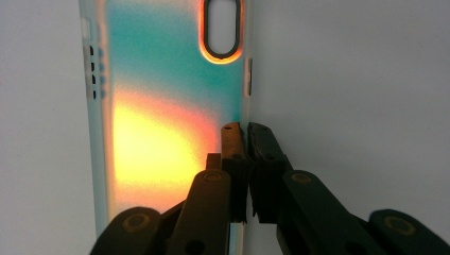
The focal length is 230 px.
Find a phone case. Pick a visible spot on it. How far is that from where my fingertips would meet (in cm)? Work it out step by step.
Where the fingertips would meet: at (242, 140), depth: about 11.2 cm
Phone case: at (168, 88), depth: about 10.9 cm
Ahead = object depth - fingertip depth = 10.9 - 11.2 = -0.3 cm
Right of the fingertips: about -3.5 cm
Down from the fingertips: about -2.5 cm
Straight-line distance = sqrt(ahead^2 + right^2 + down^2) = sqrt((-0.3)^2 + (-3.5)^2 + (-2.5)^2) = 4.3 cm
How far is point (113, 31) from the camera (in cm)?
10.6
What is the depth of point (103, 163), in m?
0.118
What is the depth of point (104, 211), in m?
0.123
